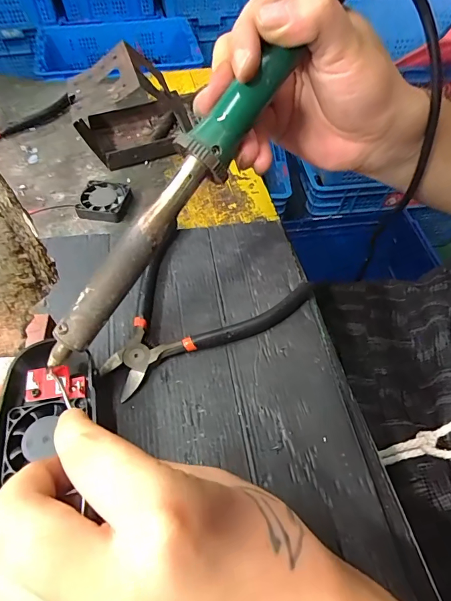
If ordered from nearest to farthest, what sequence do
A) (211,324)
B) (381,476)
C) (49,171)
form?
(381,476)
(211,324)
(49,171)

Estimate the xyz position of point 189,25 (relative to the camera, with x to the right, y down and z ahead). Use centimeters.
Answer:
(-14.8, -114.1, 162.9)

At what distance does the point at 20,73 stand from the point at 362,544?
1970 mm

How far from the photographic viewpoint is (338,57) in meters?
0.20

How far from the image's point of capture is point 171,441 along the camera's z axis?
22.9 centimetres

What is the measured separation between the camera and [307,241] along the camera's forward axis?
1.13m

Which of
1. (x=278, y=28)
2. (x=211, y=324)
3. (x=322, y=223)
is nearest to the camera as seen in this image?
(x=278, y=28)

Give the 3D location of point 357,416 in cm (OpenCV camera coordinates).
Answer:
(8.5, 7.4, 24.3)

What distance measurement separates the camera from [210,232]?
0.33m

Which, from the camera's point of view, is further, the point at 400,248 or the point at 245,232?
the point at 400,248

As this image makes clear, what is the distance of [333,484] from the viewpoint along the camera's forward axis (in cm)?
21.3

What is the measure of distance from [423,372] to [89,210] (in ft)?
1.15

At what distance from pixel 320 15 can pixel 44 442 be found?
24.7cm

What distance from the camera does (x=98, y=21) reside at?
155.0 cm

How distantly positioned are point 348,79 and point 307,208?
90.5 centimetres

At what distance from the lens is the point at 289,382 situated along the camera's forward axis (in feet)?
0.82

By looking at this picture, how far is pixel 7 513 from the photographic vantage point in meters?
0.12

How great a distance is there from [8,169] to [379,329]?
0.41 metres

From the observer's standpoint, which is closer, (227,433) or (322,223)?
(227,433)

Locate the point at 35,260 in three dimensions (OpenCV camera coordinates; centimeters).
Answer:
(-10.7, -2.3, 21.8)

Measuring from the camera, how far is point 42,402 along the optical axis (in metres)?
0.21

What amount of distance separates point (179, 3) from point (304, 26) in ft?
5.77

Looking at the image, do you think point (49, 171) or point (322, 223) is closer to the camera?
point (49, 171)
